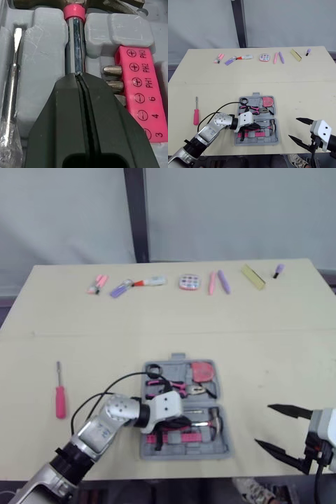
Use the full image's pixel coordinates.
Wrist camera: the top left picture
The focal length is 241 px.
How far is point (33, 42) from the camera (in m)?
0.108
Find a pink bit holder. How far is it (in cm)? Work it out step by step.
Position in the image: (140, 91)
Edges: (131, 47), (153, 142)
Apparent size = sqrt((153 - 131)^2 + (142 - 47)^2) = 98 px
Actual size ≈ 4.2 cm
Depth = focal length * actual size / apparent size = 241 * 4.2 / 98 = 10.3 cm
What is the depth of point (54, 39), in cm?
11.1
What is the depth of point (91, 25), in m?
0.115
